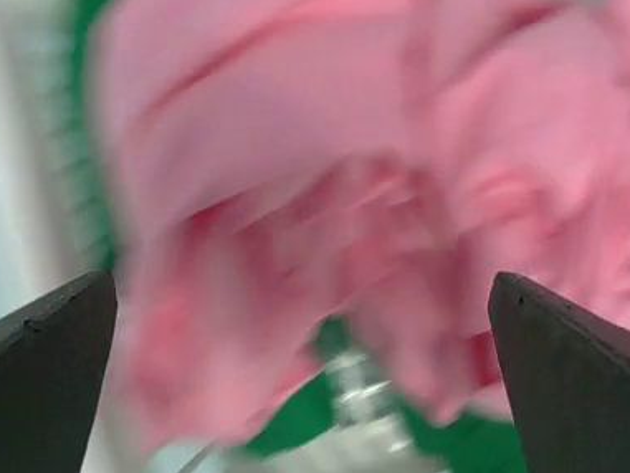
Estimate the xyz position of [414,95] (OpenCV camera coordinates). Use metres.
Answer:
(0.036, -0.053, 0.239)

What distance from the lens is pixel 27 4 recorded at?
321 millimetres

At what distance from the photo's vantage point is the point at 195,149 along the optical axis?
0.235 m

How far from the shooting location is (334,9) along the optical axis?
237mm

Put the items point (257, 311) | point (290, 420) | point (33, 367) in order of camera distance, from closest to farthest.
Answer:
point (33, 367), point (257, 311), point (290, 420)

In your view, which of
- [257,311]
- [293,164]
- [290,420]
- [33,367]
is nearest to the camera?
[33,367]

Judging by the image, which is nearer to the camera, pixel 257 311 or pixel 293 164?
pixel 293 164

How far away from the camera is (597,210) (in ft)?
0.808

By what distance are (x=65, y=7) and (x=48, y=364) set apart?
10.21 inches

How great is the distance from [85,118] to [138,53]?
7.7cm

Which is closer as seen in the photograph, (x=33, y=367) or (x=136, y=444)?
(x=33, y=367)

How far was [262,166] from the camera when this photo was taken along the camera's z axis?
9.02 inches

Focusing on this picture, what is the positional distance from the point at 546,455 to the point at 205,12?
19.0 centimetres

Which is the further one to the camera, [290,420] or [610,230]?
[290,420]

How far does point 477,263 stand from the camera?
10.21 inches

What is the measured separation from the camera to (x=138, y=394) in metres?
0.268

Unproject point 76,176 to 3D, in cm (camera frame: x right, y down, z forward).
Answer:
(-11.5, -3.0, 30.6)

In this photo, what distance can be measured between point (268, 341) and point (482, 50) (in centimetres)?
14.3

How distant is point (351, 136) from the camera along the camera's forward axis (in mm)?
229

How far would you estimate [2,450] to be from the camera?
97mm

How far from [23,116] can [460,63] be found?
19.8 centimetres

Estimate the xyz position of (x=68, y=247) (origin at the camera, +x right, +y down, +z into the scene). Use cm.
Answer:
(-11.3, 0.4, 29.2)

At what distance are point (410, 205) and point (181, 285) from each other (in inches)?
3.90
